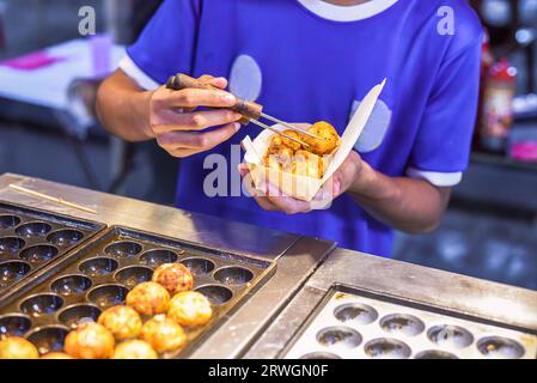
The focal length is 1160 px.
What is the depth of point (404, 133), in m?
1.40
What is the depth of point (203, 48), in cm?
141.5
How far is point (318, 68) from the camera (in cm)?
137.8
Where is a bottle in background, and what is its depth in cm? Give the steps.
Position in the image: (498, 107)
Edges: (493, 151), (504, 59)
Span in pixels = sqrt((504 - 493)^2 + (151 - 59)^2) = 93 px
Real span ≈ 17.0 cm
Distance from the camera = focal length * real span / span in pixels = 1160 * 17.0 / 93 = 212.0 cm
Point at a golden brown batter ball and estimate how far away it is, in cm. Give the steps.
Position in the image: (90, 342)
Edges: (65, 344), (115, 342)
Span in pixels = sqrt((115 - 65)^2 + (344 - 342)^2) = 50 px
Real span ≈ 4.5 cm
Distance from the camera = focal length * real span / span in pixels = 1160 * 4.5 / 50 = 104.4 cm
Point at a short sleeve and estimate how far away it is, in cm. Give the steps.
Position in the image: (449, 119)
Edges: (432, 183), (474, 36)
Span in pixels = sqrt((474 - 432)^2 + (183 - 36)^2) = 153 px
Real span ≈ 18.4 cm
Distance from the camera = focal length * real span / span in pixels = 1160 * 18.4 / 153 = 139.5 cm
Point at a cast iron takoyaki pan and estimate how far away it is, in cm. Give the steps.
Position in the image: (402, 332)
Edges: (304, 324), (536, 341)
Span in pixels = sqrt((536 - 304)^2 + (341 - 324)^2) = 233 px
Real span ≈ 21.9 cm
Distance from the camera = focal length * real span / span in pixels = 1160 * 21.9 / 233 = 109.0 cm
